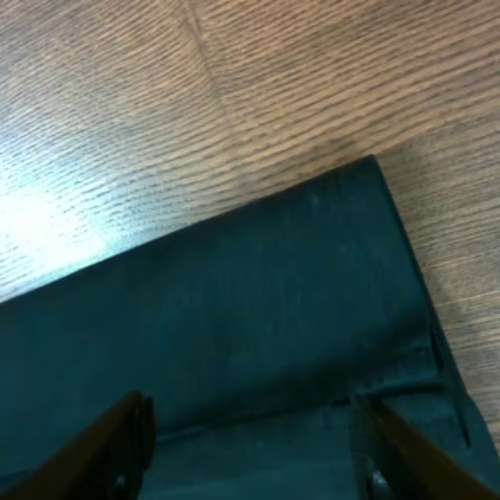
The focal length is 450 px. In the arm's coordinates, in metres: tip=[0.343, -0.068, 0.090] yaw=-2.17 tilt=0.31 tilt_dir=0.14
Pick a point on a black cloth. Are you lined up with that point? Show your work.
Black cloth: at (260, 317)
Spot straight below the gripper: (301, 289)
Gap right in the picture ≈ -0.017 m
Gap up in the picture ≈ -0.014 m
Picture right, in the arm's axes = (cos(yaw), sin(yaw)) = (cos(-2.17), sin(-2.17)) = (-0.564, -0.826)
Picture up, in the arm's axes = (-sin(yaw), cos(yaw)) = (0.826, -0.564)
Move = gap right × picture right + gap up × picture up = -0.017 × (-0.564, -0.826) + (-0.014) × (0.826, -0.564) = (-0.002, 0.022) m
Goal = tip + move = (0.343, -0.068) + (-0.002, 0.022) = (0.341, -0.046) m
Length of the move = √((-0.002)² + 0.022²) = 0.022 m
Lined up (within 0.02 m)? 0.022 ≥ 0.02, so no
